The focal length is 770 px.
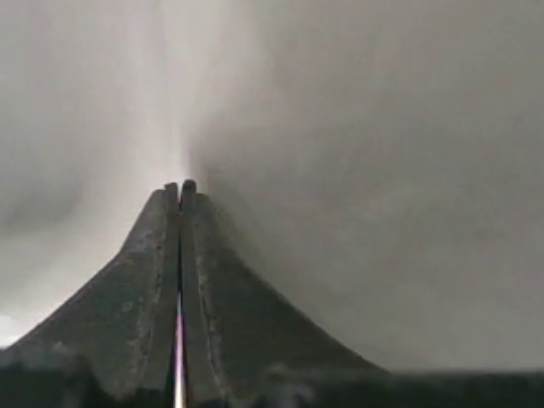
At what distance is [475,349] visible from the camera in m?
0.130

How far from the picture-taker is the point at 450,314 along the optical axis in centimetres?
12.9

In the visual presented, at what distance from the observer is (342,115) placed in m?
0.121

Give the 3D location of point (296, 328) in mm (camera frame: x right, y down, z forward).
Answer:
(2, 13, 87)

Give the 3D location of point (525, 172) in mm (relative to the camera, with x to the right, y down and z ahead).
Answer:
(34, -5, 108)

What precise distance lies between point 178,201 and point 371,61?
44mm

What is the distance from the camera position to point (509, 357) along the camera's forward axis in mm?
127

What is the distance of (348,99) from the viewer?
0.119 metres

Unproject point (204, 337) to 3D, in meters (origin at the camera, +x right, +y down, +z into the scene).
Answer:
(-0.007, 0.014, 0.082)

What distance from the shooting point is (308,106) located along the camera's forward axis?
0.405ft

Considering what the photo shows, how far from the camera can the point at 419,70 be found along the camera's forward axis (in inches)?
4.32

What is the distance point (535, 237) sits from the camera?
11.2 centimetres

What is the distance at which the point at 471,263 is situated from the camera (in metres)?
0.122
